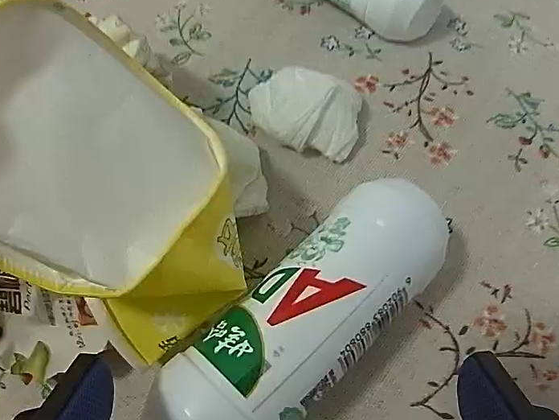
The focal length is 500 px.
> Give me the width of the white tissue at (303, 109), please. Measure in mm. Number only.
31
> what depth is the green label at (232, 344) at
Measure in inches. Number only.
4.7
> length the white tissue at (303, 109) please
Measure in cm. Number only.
4.4
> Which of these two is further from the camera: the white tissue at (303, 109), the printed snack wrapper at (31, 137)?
white tissue
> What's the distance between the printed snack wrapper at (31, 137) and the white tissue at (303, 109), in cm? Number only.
10.0
